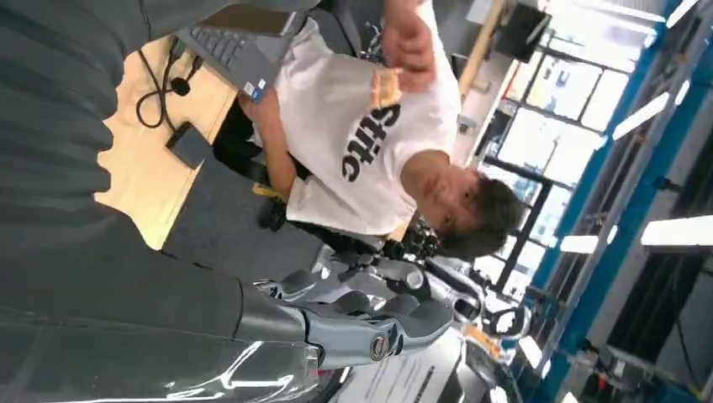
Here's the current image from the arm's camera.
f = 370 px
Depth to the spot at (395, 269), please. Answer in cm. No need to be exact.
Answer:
189
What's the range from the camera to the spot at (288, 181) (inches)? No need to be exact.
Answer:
40
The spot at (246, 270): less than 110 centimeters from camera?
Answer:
Nope
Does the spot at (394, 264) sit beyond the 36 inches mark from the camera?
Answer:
Yep
